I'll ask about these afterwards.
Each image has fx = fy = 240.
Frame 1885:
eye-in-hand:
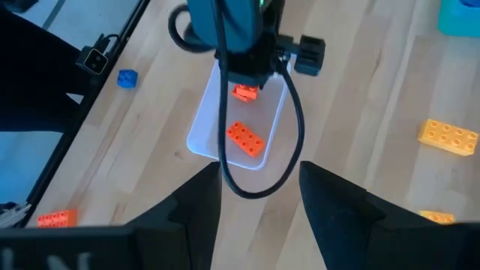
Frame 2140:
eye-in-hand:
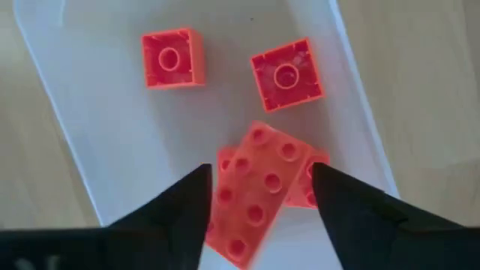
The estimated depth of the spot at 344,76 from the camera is 5.7in.
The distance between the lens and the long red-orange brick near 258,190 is 4.7in.
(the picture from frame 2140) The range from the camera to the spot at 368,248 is 2.7in.
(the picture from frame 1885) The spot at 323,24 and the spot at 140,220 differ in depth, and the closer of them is the spot at 140,220.
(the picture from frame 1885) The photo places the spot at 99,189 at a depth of 18.6in.
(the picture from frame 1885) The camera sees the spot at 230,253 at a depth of 15.4in.
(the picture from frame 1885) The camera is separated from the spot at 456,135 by 13.8in.
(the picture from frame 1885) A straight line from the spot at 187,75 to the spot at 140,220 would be 18.5in long.
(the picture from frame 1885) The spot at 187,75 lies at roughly 19.7in from the camera.
